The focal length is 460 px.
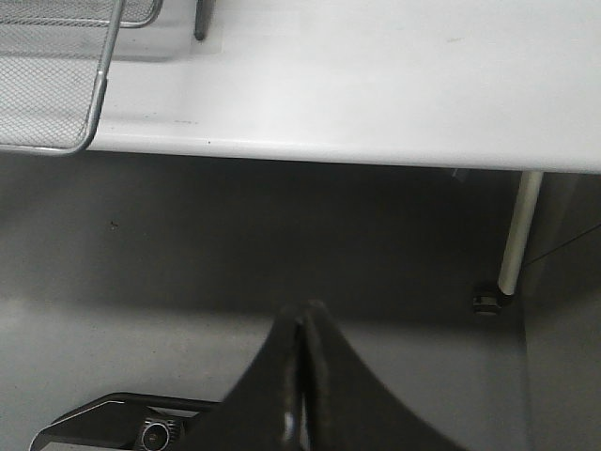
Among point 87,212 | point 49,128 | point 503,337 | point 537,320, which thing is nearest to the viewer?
point 49,128

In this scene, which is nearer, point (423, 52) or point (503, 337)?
point (423, 52)

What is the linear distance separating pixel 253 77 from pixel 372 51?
0.381 ft

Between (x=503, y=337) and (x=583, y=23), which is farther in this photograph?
(x=503, y=337)

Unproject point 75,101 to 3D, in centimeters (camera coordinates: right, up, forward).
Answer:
(-20.7, 10.5, 43.6)

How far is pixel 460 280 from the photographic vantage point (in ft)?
3.54

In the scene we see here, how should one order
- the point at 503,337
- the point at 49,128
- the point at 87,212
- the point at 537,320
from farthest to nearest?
the point at 87,212, the point at 503,337, the point at 537,320, the point at 49,128

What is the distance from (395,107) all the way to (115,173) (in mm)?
960

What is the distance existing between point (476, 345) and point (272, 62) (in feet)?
2.78

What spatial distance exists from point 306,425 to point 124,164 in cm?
121.2

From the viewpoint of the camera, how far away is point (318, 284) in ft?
3.58

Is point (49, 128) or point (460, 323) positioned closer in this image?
point (49, 128)

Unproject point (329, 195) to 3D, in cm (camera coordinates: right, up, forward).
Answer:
(7.9, 4.7, 115.9)

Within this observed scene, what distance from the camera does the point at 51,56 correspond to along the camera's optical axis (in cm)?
45.5

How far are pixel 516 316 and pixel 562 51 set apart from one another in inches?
29.94

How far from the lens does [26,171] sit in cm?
121.3

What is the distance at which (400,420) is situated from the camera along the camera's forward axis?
0.215 feet

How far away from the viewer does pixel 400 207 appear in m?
1.14

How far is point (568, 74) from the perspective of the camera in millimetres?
427

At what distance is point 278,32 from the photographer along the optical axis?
0.45m

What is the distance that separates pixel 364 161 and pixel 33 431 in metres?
1.01

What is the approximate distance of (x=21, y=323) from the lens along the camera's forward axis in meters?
1.09

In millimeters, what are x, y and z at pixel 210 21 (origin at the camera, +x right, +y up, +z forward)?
(-86, 191, 459)
